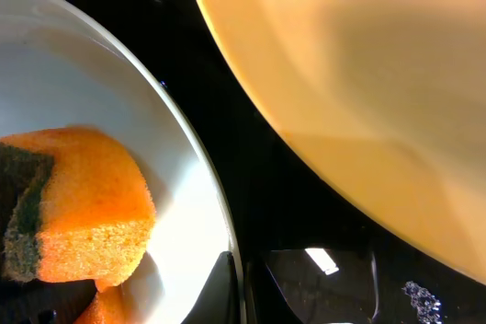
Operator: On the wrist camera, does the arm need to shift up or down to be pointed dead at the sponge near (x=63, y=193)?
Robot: Up.
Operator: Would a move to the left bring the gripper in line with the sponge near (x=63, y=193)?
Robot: Yes.
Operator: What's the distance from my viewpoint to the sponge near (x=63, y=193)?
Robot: Around 8.2 centimeters.
